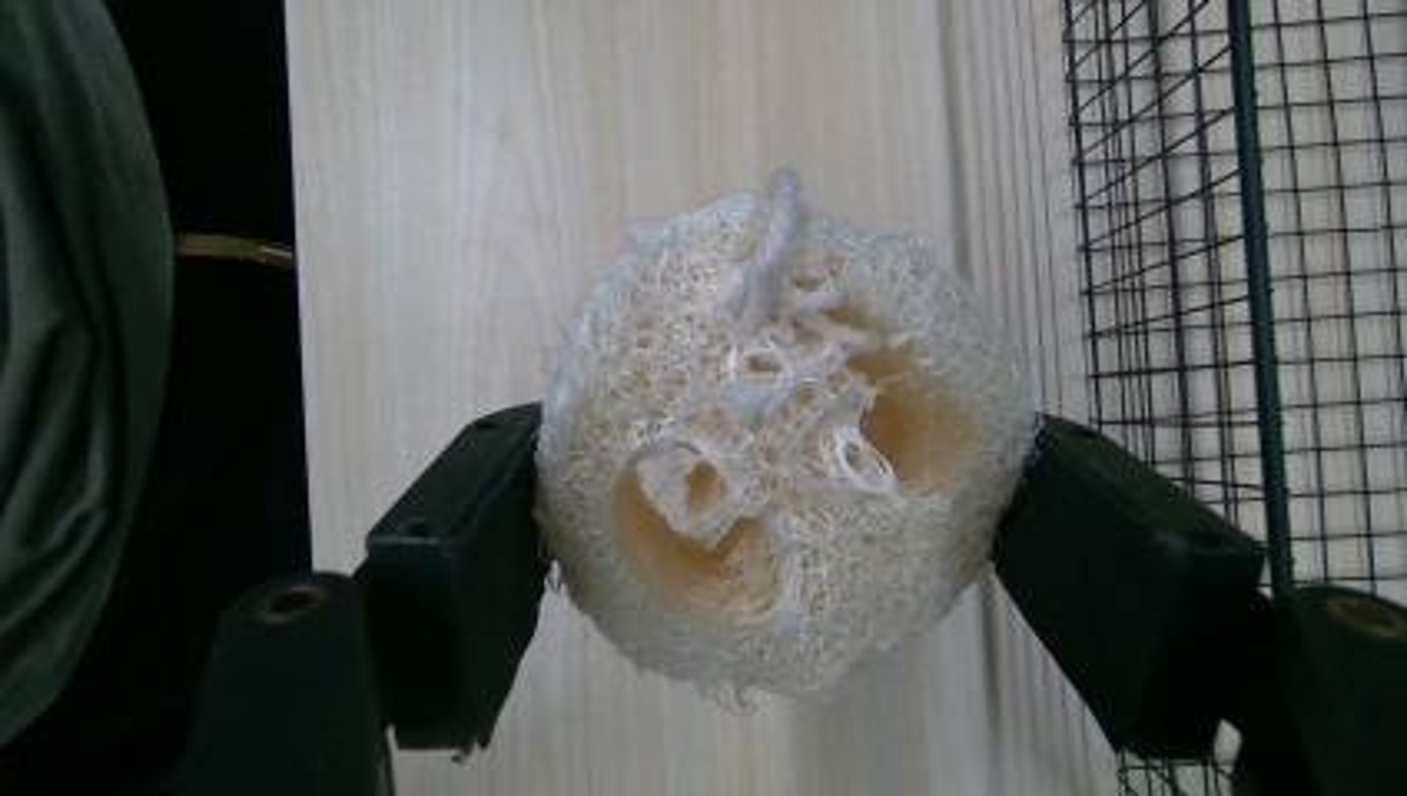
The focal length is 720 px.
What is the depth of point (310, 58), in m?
0.23
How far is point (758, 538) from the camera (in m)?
0.08
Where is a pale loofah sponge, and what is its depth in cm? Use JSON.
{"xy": [788, 422], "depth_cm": 7.3}
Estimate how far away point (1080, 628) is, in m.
0.08
